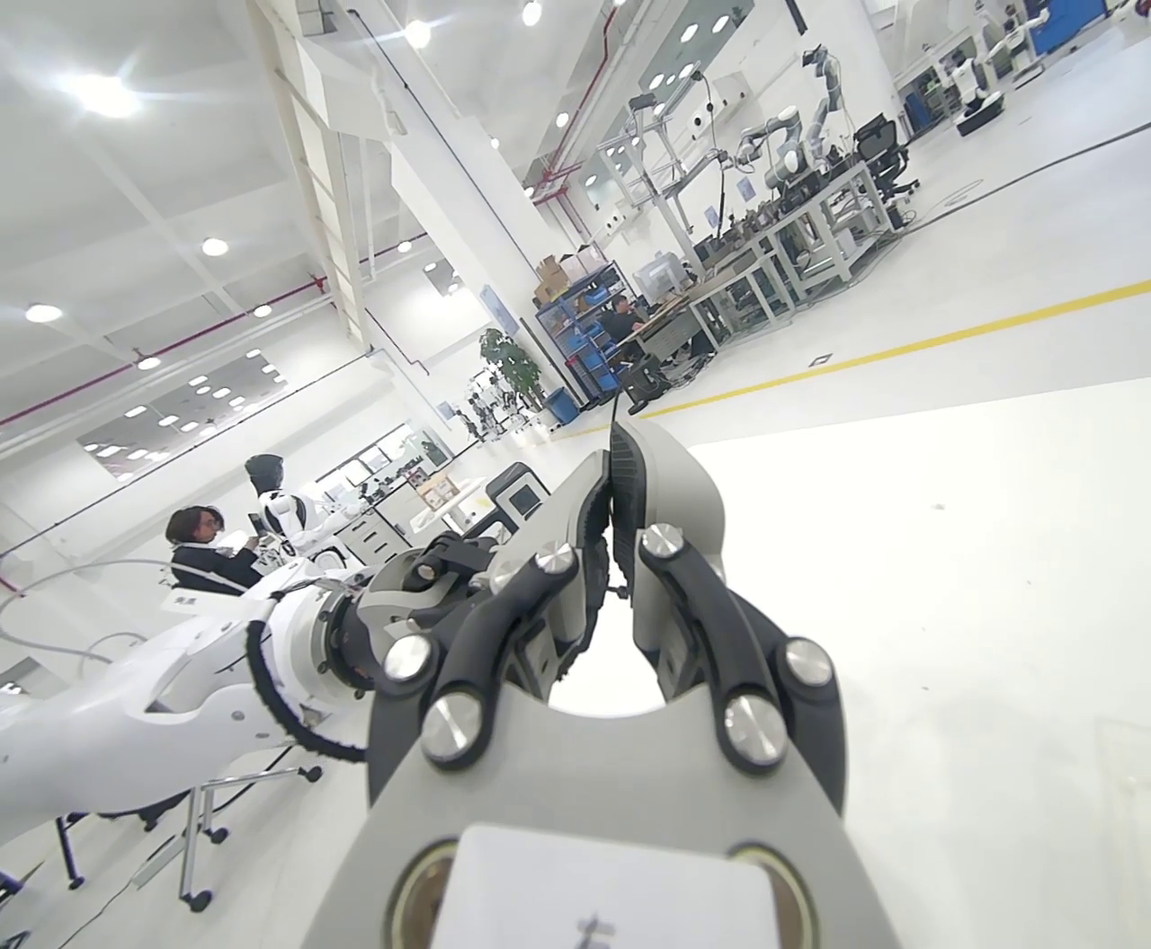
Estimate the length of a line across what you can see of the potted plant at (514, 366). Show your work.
Physical size: about 128.0 cm
Edges: (484, 333), (544, 398)
Apparent size = sqrt((544 - 484)^2 + (398 - 333)^2) = 88 px
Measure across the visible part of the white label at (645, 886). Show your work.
Physical size: about 3.7 cm
Edges: (448, 886), (770, 886)
Apparent size = 770 - 448 = 322 px
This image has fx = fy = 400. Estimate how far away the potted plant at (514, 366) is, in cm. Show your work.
Distance = focal length * physical size / apparent size = 400 * 128.0 / 88 = 581.8 cm
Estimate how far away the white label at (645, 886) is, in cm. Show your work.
Distance = focal length * physical size / apparent size = 400 * 3.7 / 322 = 4.6 cm
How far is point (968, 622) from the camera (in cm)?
28.9
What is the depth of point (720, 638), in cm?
7.1
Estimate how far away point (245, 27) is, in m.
3.673
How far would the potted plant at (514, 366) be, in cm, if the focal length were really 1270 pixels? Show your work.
Distance = focal length * physical size / apparent size = 1270 * 128.0 / 88 = 1847.3 cm
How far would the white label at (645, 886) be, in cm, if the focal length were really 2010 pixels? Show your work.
Distance = focal length * physical size / apparent size = 2010 * 3.7 / 322 = 23.1 cm
